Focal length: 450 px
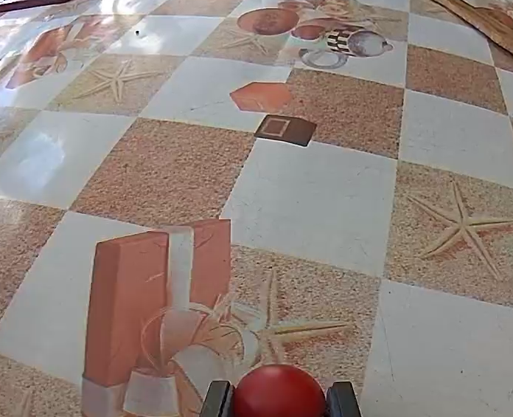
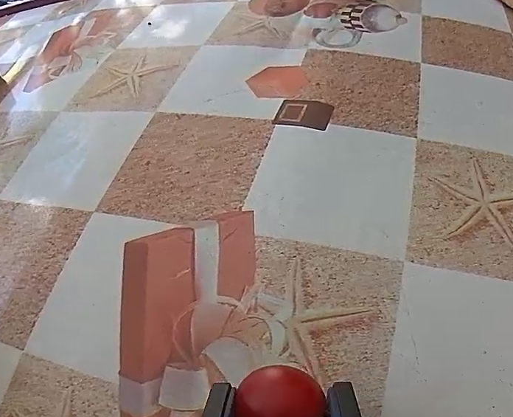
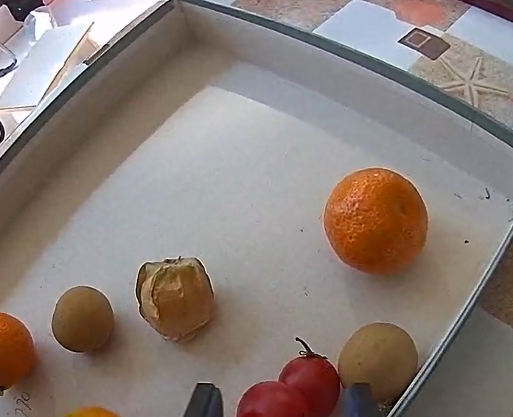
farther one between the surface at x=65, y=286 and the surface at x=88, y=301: the surface at x=65, y=286
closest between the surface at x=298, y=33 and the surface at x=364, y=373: the surface at x=364, y=373
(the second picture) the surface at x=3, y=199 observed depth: 8 inches
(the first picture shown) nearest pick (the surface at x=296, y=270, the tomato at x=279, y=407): the tomato at x=279, y=407
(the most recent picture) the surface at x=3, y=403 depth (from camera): 7 inches
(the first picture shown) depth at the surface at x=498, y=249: 6 inches
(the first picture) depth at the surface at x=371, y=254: 6 inches
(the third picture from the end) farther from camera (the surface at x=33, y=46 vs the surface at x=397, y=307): the surface at x=33, y=46
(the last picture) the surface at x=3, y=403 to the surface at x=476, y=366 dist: 8 inches
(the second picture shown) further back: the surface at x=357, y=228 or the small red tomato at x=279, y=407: the surface at x=357, y=228
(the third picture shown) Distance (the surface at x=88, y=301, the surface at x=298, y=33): 6 inches
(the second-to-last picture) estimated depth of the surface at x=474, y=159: 7 inches
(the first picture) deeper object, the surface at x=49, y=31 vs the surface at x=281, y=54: the surface at x=49, y=31
